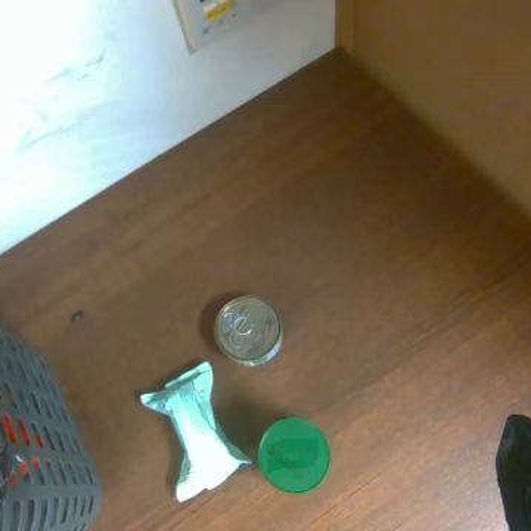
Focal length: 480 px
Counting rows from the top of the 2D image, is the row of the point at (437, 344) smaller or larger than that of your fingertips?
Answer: smaller
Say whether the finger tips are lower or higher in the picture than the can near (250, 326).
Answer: lower
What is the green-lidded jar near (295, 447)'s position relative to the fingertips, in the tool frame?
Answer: 3.4 cm right; 26.2 cm down; 25.5 cm forward
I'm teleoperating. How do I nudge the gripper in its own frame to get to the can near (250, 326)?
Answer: 1.0 cm left; 21.7 cm down; 38.9 cm forward
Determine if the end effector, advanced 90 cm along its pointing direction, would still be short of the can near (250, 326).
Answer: no
